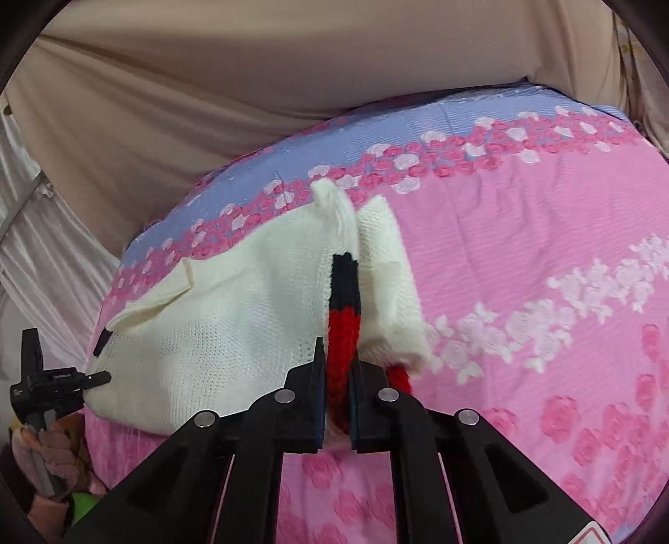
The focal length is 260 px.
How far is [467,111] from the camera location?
0.344 metres

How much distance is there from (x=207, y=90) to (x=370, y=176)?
1.418ft

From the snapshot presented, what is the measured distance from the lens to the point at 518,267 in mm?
198

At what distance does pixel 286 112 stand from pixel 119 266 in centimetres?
68.4

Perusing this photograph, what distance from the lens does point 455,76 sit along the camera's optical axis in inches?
13.61

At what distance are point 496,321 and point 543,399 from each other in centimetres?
7.9

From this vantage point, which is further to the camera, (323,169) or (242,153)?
(242,153)

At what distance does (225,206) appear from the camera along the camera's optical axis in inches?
18.64

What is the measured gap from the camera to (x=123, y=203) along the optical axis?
23.55 inches

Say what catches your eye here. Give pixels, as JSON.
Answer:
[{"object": "ribbed edge band", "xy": [344, 318]}]

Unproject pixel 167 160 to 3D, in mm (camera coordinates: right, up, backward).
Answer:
(-470, 337, -552)

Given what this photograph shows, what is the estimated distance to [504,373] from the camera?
16.0 cm

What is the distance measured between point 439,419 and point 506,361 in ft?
0.461

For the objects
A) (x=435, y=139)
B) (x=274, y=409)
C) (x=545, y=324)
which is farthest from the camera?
(x=435, y=139)

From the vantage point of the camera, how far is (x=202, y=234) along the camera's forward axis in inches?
17.88

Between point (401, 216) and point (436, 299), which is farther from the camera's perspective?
point (401, 216)

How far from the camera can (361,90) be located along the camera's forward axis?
1.414 feet

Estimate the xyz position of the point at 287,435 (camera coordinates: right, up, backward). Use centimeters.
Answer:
(-1.4, -4.3, -6.2)
